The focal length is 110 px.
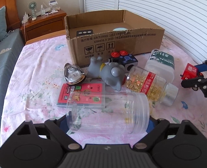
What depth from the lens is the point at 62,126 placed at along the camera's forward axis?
0.106m

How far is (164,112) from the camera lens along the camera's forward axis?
0.180 metres

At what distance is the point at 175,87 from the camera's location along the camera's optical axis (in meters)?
0.164

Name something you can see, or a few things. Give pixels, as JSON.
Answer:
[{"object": "clear jar", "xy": [109, 113]}]

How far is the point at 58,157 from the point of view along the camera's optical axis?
0.047m

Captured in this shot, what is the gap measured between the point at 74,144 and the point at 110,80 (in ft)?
0.459

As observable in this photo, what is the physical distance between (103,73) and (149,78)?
0.260 feet

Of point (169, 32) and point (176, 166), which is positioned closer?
point (176, 166)

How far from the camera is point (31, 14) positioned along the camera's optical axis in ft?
2.889

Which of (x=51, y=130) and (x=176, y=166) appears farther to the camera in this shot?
(x=51, y=130)

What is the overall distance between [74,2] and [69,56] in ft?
4.520

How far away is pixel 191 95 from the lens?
0.664 ft

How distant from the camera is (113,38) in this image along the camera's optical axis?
0.229 m

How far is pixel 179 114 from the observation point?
174 mm

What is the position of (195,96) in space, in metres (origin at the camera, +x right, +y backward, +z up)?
(0.211, -0.199, -0.028)

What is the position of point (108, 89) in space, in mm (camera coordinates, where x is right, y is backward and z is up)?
(9, -213, -11)

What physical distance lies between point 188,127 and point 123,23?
478 mm

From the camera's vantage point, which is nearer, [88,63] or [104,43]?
[104,43]
